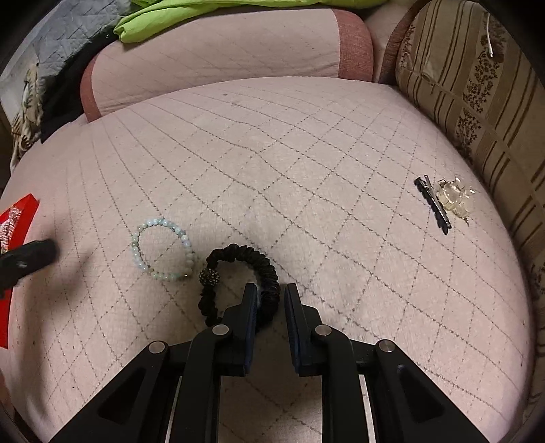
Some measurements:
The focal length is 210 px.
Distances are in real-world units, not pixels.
What is the distance between point 377,201 and point 142,300, measured point to point? Reply in plain English.
The distance is about 204 millimeters.

Is point 269,286 located more distant from the camera compared to point 374,220?
No

Camera-to-point 377,201 range? Reply in plain English.
The depth is 162 millimeters.

Could you figure out which of point 367,167 and point 246,241 is farther away? Reply in plain English.
Point 367,167, by depth.

How far apart are point 374,220 and point 269,286 in real space, point to point? Reply in plain English.
Roughly 99 millimeters.

Between point 367,167 and point 292,376, how far is it? Reply in plain English.
190 millimeters or so.

